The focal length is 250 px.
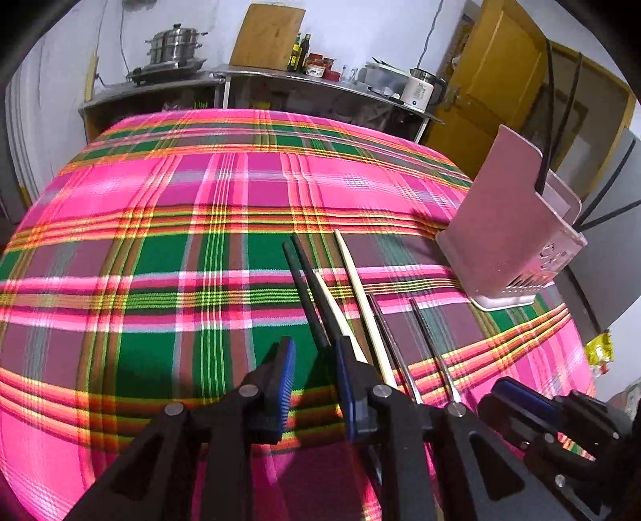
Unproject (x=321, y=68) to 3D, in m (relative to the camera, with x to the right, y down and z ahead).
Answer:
(0.019, -1.162, 0.976)

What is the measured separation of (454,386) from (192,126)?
0.441m

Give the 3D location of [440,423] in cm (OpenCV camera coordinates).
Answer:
(4.2, 4.8, 6.6)

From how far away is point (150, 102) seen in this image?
735mm

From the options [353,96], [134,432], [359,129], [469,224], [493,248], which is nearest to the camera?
[134,432]

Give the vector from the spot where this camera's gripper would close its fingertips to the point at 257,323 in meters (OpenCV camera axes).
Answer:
(-0.033, -0.011, 0.001)

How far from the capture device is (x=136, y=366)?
0.318ft

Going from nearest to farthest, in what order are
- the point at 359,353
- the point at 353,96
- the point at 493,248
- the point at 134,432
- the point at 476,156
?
the point at 134,432
the point at 359,353
the point at 493,248
the point at 353,96
the point at 476,156

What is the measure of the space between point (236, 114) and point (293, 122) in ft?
0.344

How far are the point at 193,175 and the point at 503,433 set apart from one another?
0.307m

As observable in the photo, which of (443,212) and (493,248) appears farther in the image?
(443,212)

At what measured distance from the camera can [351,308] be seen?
6.02 inches

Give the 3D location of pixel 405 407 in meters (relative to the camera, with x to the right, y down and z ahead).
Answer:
(0.029, 0.042, 0.070)

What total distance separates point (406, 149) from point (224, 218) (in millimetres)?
428

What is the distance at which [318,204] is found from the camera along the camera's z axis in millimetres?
212

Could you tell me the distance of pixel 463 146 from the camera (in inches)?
49.39

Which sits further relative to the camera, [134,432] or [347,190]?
[347,190]

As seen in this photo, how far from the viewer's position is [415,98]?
3.005ft

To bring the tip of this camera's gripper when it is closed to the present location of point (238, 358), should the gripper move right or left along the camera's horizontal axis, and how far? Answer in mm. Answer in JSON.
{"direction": "left", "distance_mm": 40}

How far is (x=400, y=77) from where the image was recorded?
37.81 inches

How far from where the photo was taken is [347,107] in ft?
3.958

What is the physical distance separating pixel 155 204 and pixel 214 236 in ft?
0.230

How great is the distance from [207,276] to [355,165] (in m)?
0.234

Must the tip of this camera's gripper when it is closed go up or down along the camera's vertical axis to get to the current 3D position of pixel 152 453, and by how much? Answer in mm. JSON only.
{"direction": "down", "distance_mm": 16}

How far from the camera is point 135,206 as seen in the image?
0.159m

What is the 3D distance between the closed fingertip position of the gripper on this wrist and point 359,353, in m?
0.024

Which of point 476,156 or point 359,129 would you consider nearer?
point 359,129
